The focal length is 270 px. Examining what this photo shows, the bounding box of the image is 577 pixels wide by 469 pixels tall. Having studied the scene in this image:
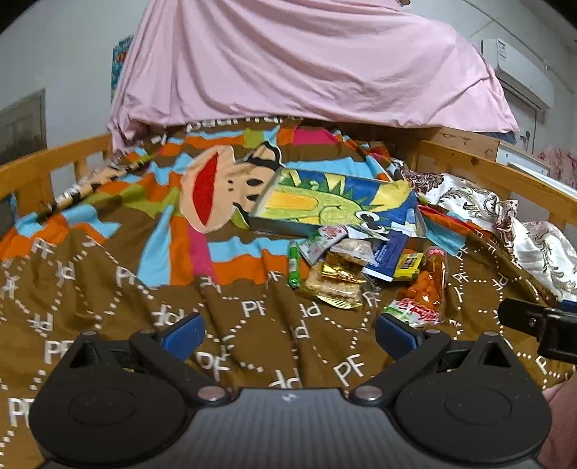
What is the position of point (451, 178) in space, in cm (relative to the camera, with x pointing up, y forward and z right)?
(19.8, 61.5, 44.0)

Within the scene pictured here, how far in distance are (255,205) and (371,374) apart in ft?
1.395

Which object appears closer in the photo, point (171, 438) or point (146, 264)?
point (171, 438)

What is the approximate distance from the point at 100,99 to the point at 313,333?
1.398 metres

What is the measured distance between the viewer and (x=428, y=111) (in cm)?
74.5

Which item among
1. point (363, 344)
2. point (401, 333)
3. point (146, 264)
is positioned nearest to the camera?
point (401, 333)

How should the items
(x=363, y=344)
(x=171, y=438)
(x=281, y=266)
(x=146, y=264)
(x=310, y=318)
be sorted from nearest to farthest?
(x=171, y=438)
(x=363, y=344)
(x=310, y=318)
(x=146, y=264)
(x=281, y=266)

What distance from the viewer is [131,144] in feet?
2.535

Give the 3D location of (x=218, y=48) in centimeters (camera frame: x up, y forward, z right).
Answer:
(77.5, 78.3, -27.5)

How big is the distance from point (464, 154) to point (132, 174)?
3.090 ft

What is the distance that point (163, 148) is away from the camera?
688 mm

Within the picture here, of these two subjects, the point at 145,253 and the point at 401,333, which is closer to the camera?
the point at 401,333

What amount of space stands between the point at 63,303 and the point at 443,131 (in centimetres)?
105.3

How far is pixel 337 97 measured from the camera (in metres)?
0.787

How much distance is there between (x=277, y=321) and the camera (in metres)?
0.284

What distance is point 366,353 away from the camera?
0.828ft

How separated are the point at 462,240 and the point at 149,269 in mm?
550

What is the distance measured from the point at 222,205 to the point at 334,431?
54.8 centimetres

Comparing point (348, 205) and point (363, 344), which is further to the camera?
point (348, 205)

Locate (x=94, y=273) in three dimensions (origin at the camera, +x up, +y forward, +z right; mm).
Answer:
(-27, 251, -228)

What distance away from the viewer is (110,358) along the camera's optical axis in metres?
0.066

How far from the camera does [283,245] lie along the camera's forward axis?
48.4 centimetres

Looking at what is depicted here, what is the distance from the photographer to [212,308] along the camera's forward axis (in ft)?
0.934
